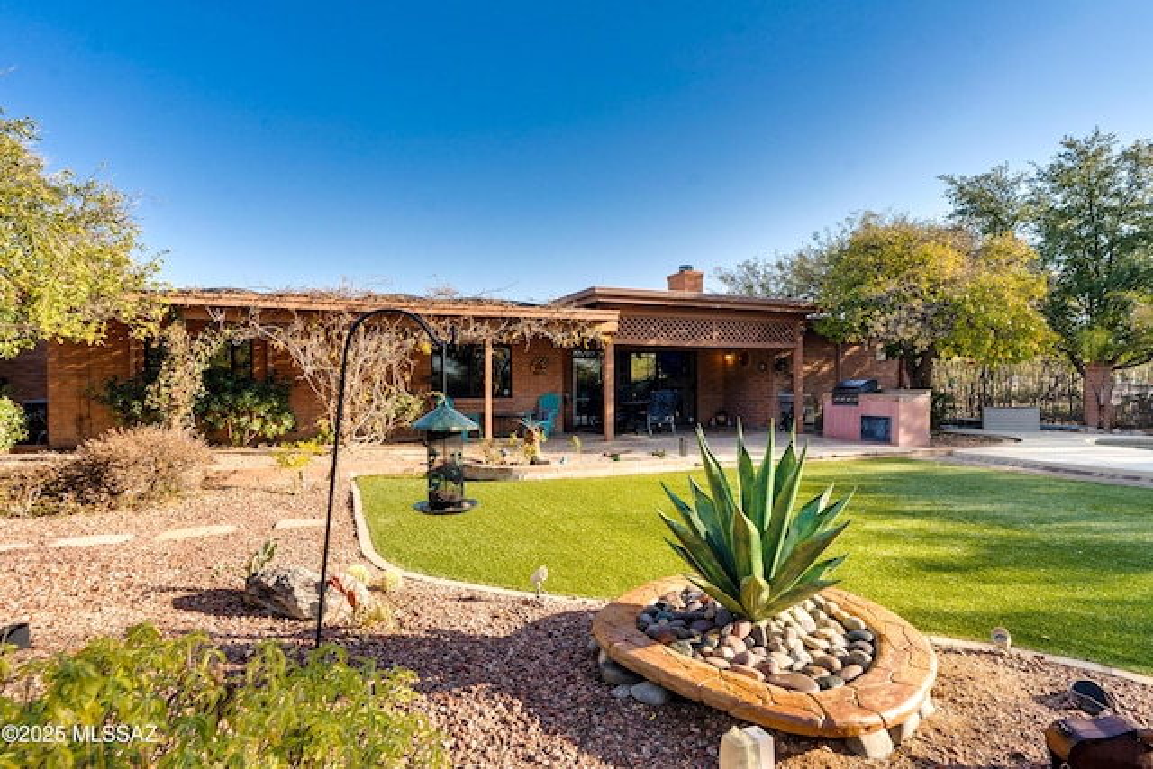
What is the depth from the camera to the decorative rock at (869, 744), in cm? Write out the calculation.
Edges: (849, 749), (892, 739)
Actual span across the line of sight: about 18.0 cm
Apparent span = sqrt((892 - 849)^2 + (749 - 739)^2) = 44 px
Focal length: about 550 px
Distance from the camera = focal length * actual span / apparent span = 550 * 18.0 / 44 = 225.0 cm
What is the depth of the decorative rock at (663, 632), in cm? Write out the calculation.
Edges: (645, 628), (677, 640)
Actual span across the line of sight: about 17.7 cm
Apparent span = sqrt((677 - 645)^2 + (640 - 628)^2) = 34 px
Distance from the camera = focal length * actual span / apparent span = 550 * 17.7 / 34 = 286.3 cm
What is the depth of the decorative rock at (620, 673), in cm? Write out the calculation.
Edges: (599, 664), (635, 683)
Actual span across the line of sight: about 20.3 cm
Apparent span = sqrt((635 - 599)^2 + (683 - 664)^2) = 41 px
Distance from the camera = focal length * actual span / apparent span = 550 * 20.3 / 41 = 272.3 cm
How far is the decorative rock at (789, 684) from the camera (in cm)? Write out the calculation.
Edges: (766, 677), (819, 686)
Actual span across the line of sight: about 23.2 cm
Apparent span = sqrt((819 - 766)^2 + (686 - 677)^2) = 54 px
Distance from the camera = focal length * actual span / apparent span = 550 * 23.2 / 54 = 236.3 cm
